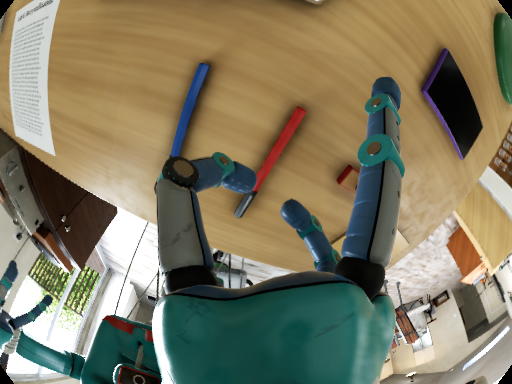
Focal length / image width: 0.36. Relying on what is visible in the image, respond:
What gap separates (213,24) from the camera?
10.5cm

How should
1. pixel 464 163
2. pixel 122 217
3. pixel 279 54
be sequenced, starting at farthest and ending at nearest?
pixel 122 217 > pixel 464 163 > pixel 279 54

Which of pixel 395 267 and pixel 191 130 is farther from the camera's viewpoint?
pixel 395 267

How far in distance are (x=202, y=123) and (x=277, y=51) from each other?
9.3 centimetres

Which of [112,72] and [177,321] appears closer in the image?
[177,321]

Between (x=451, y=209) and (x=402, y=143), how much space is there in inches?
9.11

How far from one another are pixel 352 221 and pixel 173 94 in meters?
0.17

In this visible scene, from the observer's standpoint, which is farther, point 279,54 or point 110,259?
point 110,259

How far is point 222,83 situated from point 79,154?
23.4cm

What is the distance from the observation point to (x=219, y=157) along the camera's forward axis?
0.09 metres

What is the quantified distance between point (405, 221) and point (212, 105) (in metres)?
0.32

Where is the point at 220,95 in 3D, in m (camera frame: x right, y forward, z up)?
(-0.031, 0.145, 0.084)

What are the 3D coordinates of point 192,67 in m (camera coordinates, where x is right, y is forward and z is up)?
(-0.055, 0.128, 0.107)

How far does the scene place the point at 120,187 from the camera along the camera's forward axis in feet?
0.70

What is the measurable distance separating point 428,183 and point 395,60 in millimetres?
177

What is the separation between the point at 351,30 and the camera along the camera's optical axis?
0.10 meters

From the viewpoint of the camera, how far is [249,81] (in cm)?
13.7

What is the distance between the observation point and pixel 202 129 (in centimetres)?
16.4

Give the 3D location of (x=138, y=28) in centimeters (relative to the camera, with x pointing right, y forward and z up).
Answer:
(-10.8, 9.8, 15.0)

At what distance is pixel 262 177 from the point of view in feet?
0.60

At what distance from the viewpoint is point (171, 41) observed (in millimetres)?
112

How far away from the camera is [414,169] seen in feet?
0.57

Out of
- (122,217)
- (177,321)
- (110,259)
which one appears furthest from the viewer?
(110,259)
